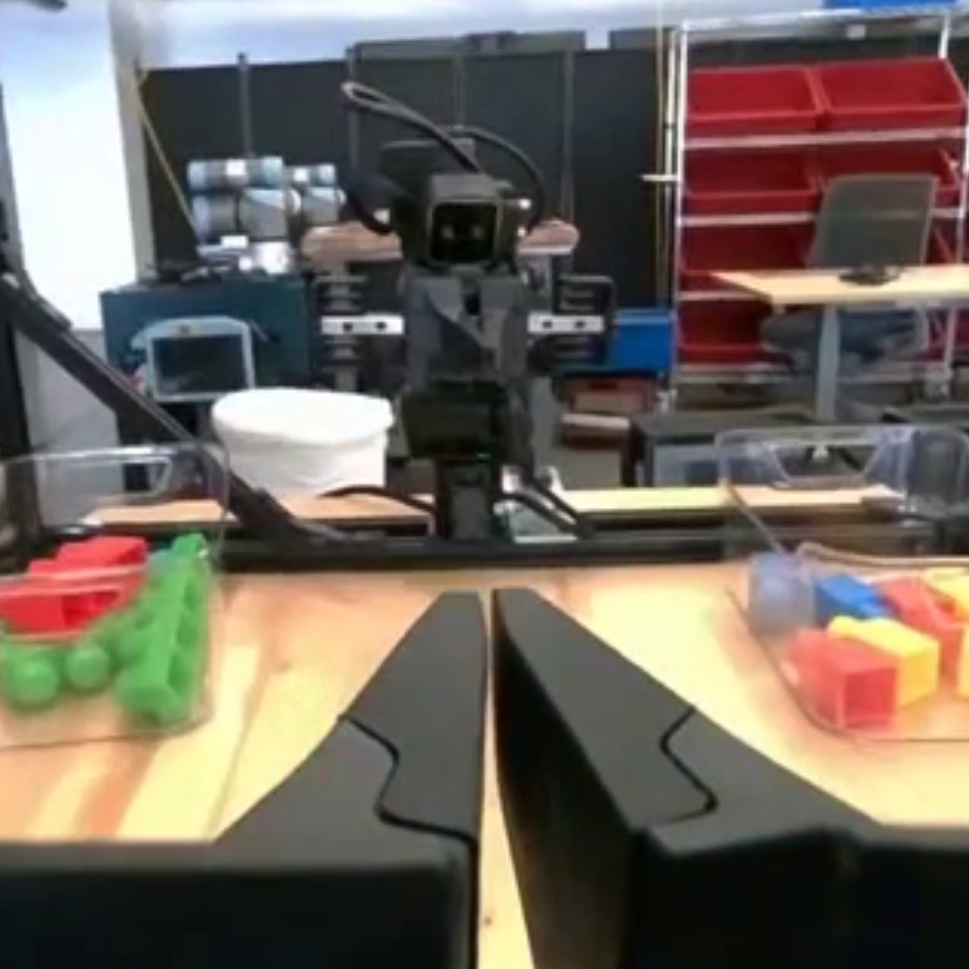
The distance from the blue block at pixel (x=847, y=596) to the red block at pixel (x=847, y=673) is four centimetres.
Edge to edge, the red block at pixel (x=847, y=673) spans five centimetres.
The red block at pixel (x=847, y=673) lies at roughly fifty-two centimetres from the camera.
